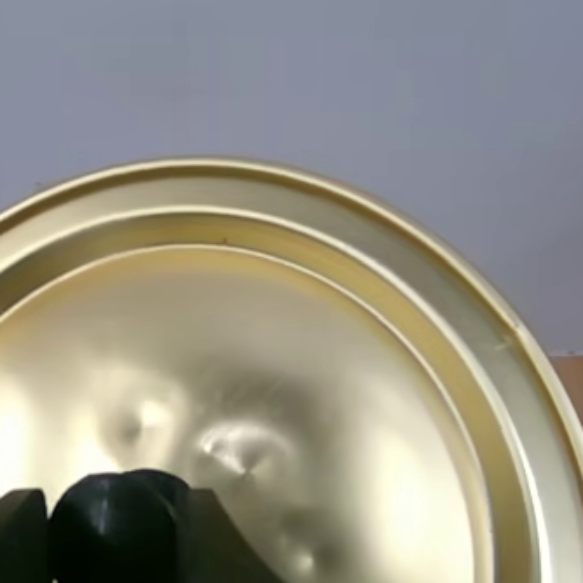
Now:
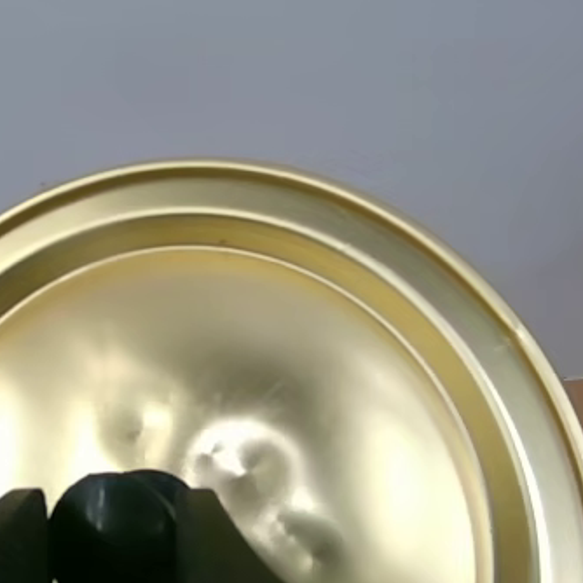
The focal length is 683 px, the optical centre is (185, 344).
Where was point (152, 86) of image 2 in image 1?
[130, 27]
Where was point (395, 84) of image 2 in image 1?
[412, 30]
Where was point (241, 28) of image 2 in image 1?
out of view
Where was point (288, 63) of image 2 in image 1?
[289, 2]
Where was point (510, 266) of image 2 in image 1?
[525, 237]
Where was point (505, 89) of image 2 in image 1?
[538, 38]
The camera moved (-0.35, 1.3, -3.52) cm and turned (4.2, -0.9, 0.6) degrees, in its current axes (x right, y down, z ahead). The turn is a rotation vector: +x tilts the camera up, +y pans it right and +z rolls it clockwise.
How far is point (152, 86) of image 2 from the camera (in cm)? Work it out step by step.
In image 1: (130, 27)
Lens distortion: small
Corrected for the turn = (130, 27) rotated by (-4.2, 0.9, -0.6) degrees = (139, 87)
Shift in x = 139 - 152 = -13 px
Pixels from centre = 139 - 185 = -46 px
Depth = (focal length · move right - pixels from centre · move ahead) / shift = (683 · (-0.35) - (-46) · (-3.52)) / (-13) = (-239.05 - 161.92) / (-13) = -400.97 / (-13) = 30.8 cm
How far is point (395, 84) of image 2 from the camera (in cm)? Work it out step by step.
In image 1: (412, 30)
Lens distortion: small
Corrected for the turn = (412, 30) rotated by (-4.2, 0.9, -0.6) degrees = (414, 85)
Shift in x = 414 - 395 = 19 px
Pixels from centre = 414 - 185 = 229 px
Depth = (focal length · move right - pixels from centre · move ahead) / shift = (683 · (-0.35) - 229 · (-3.52)) / 19 = (-239.05 - (-806.08)) / 19 = 567.03 / 19 = 29.8 cm
